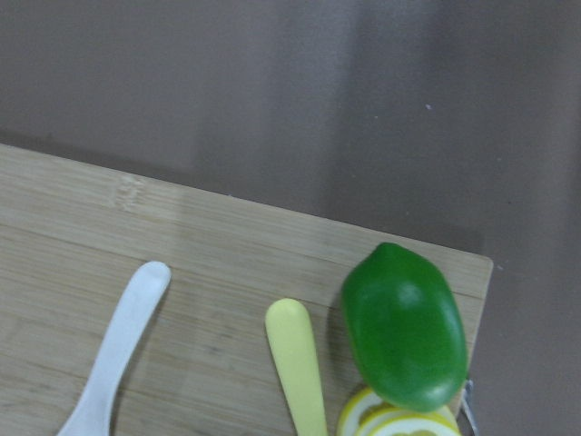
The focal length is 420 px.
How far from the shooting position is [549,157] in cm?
21.7

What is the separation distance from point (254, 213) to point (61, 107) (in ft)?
0.417

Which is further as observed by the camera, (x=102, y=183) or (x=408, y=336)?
(x=102, y=183)

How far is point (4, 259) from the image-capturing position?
0.719 ft

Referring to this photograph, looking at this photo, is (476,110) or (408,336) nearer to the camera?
(408,336)

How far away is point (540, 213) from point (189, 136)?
0.623 feet

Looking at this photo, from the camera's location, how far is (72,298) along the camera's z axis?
0.712 ft

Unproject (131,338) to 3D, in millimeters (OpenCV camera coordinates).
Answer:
(-77, 58, 200)

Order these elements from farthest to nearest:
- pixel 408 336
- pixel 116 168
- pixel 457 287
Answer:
pixel 116 168 > pixel 457 287 > pixel 408 336

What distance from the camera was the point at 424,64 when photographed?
22.1cm

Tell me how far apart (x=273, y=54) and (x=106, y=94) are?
95 mm

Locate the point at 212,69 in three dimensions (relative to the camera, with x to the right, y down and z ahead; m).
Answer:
(-0.043, -0.080, 0.229)

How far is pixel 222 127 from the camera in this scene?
22.8 cm

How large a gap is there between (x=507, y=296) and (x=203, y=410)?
0.550ft

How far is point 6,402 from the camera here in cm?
21.9

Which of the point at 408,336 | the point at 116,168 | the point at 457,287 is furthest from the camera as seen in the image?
the point at 116,168

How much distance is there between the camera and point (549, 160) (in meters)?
0.217

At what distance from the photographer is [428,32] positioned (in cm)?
22.1

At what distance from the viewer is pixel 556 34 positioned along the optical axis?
0.216 metres

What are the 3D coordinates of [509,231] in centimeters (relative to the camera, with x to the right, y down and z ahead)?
(11.3, 0.8, 21.8)

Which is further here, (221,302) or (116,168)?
(116,168)

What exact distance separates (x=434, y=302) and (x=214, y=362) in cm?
11.4

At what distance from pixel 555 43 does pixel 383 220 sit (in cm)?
12.7
